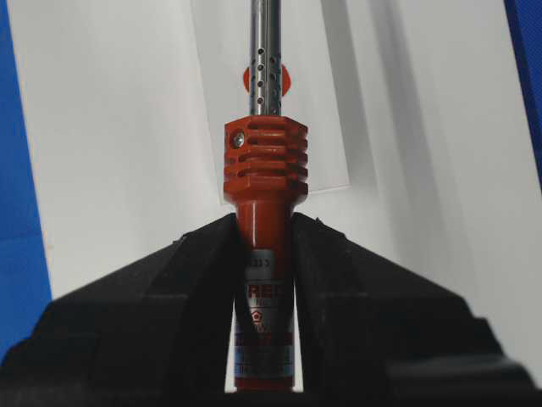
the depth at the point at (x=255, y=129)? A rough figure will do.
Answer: approx. 6 in
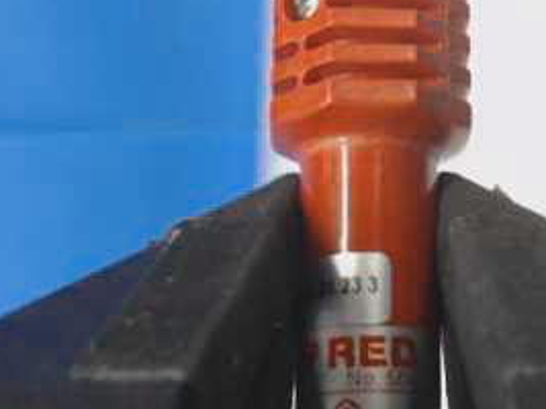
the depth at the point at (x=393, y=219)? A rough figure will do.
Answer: approx. 6 in
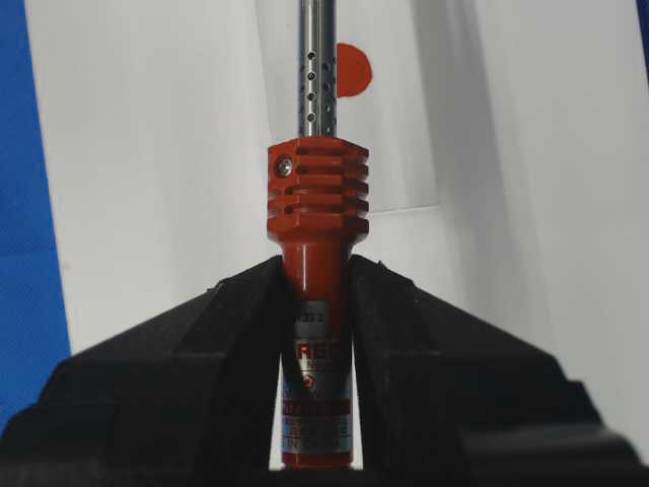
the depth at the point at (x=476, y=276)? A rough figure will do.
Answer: approx. 9 in
